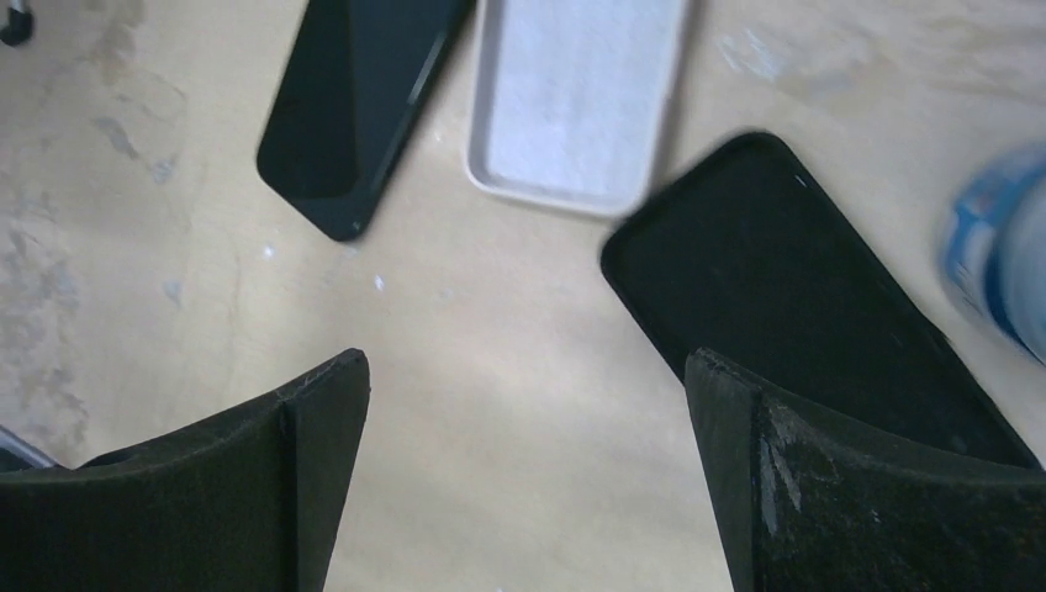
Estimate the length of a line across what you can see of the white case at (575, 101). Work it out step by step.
Actual size ~ 7.6 cm
Edges: (475, 93), (667, 110)
Size in the image = sqrt((667 - 475)**2 + (110 - 93)**2) = 193 px
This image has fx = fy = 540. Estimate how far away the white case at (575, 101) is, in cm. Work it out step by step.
Distance from the camera = focal length * actual size / size in the image = 540 * 7.6 / 193 = 21.3 cm
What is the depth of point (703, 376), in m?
0.136
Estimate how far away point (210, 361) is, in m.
0.312
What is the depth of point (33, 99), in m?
0.326
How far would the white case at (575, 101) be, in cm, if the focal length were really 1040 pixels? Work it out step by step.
Distance from the camera = focal length * actual size / size in the image = 1040 * 7.6 / 193 = 41.0 cm
